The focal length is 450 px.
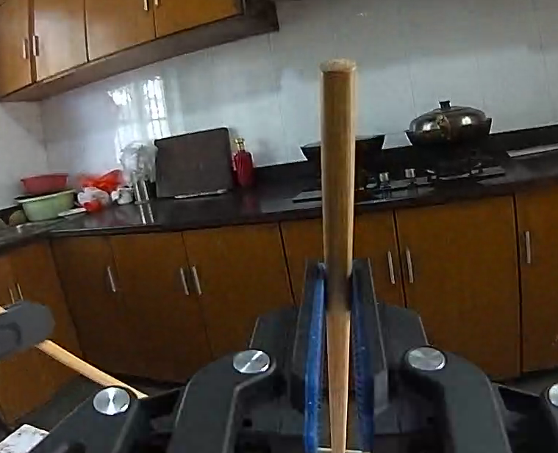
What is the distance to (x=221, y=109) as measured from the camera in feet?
6.96

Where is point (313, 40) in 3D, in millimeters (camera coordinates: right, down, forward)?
(143, -827, 1896)

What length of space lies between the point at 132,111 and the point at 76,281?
95.5cm

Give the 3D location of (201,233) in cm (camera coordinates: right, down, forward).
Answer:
(-28.1, 3.0, 162.4)

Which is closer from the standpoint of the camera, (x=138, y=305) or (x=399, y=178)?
(x=399, y=178)

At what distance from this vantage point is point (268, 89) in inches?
79.43

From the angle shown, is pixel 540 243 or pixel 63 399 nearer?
pixel 540 243

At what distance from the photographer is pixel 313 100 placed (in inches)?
77.11

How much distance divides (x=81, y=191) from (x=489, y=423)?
257.2 centimetres

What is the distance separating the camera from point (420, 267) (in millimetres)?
1400

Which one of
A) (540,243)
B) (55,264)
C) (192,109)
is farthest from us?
(192,109)

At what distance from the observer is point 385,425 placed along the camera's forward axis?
0.07m

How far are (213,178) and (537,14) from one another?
1.65 m

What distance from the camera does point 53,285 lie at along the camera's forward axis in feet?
6.33

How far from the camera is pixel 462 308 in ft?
4.57

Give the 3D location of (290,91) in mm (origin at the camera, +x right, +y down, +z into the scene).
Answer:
(47, -607, 1984)

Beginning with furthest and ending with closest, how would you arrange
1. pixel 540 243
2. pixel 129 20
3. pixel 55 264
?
pixel 55 264 > pixel 129 20 > pixel 540 243

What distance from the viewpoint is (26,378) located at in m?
1.69

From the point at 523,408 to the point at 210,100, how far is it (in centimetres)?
219.5

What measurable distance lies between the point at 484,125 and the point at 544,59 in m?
0.54

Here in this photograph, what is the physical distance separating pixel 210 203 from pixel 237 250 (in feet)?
1.27

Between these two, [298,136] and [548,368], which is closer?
[548,368]

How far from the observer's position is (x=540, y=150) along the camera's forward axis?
63.15 inches
